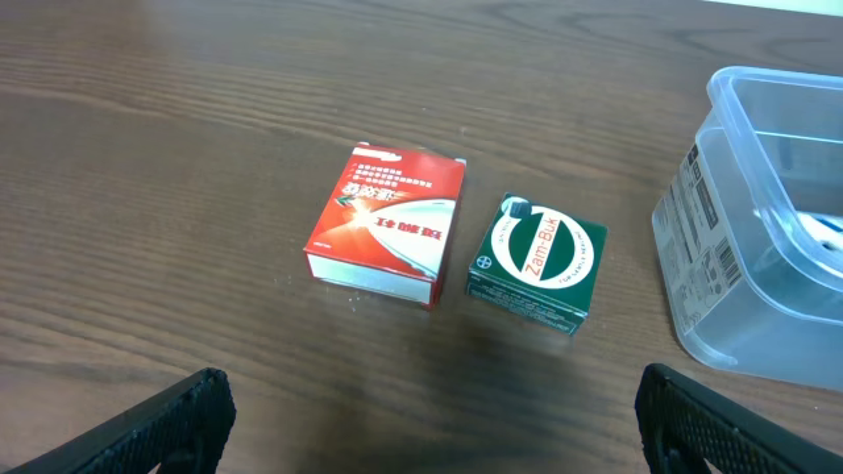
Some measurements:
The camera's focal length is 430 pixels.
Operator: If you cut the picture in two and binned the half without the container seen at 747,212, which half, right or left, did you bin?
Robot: left
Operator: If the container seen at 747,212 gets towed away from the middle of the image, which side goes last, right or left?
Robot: left
